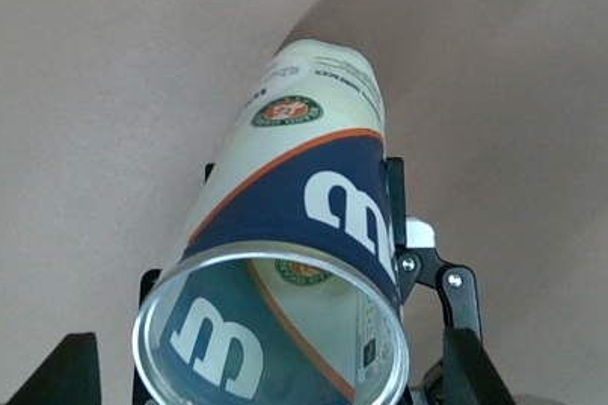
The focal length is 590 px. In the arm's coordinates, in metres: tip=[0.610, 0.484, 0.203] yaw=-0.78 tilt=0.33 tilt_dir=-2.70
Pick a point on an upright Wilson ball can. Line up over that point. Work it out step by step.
Upright Wilson ball can: at (278, 321)
Spot straight below the gripper: (327, 89)
Offset right in the image ≈ -0.006 m
Offset up in the image ≈ -0.031 m
Image right, in the arm's axes = (cos(yaw), sin(yaw)) = (cos(-0.78), sin(-0.78)) = (0.711, -0.703)
Image up, in the arm's axes = (-sin(yaw), cos(yaw)) = (0.703, 0.711)
Move = offset right × image right + offset up × image up = -0.006 × (0.711, -0.703) + (-0.031) × (0.703, 0.711) = (-0.026, -0.018) m
New position = tip + move = (0.610, 0.484) + (-0.026, -0.018) = (0.584, 0.466) m
Distance to move = √((-0.026)² + (-0.018)²) = 0.032 m
Lined up before the move (within 0.02 m)? 0.032 ≥ 0.02, so no
